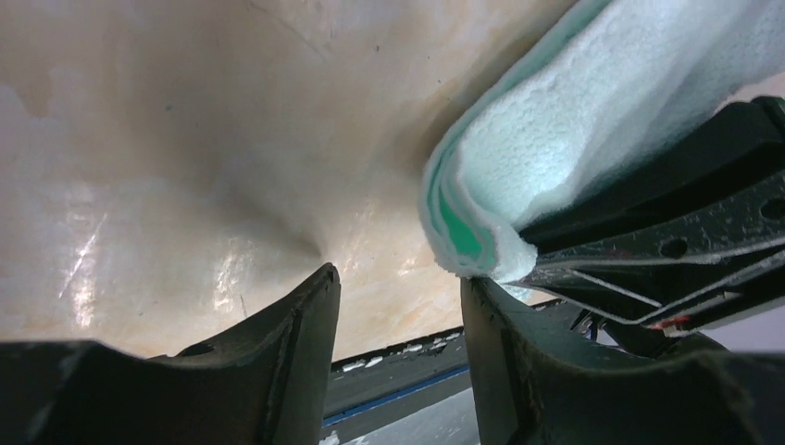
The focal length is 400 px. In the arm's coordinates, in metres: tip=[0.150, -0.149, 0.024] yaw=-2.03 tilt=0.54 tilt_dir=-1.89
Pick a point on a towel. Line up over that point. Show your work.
Towel: pixel (628, 74)
Going straight down, the gripper lands at: (375, 242)
Error right in the picture ≈ 0.096 m
Error up in the picture ≈ 0.055 m
Picture right, in the arm's axes = (cos(yaw), sin(yaw)) = (cos(-2.03), sin(-2.03)) = (-0.443, -0.896)
Picture up, in the arm's axes = (-sin(yaw), cos(yaw)) = (0.896, -0.443)
Move = error right × picture right + error up × picture up = 0.096 × (-0.443, -0.896) + 0.055 × (0.896, -0.443) = (0.007, -0.110) m
Target = tip + move = (0.150, -0.149) + (0.007, -0.110) = (0.157, -0.259) m
Distance to move = √(0.007² + (-0.110)²) = 0.110 m
Already lined up (within 0.02 m)? 0.110 ≥ 0.02, so no
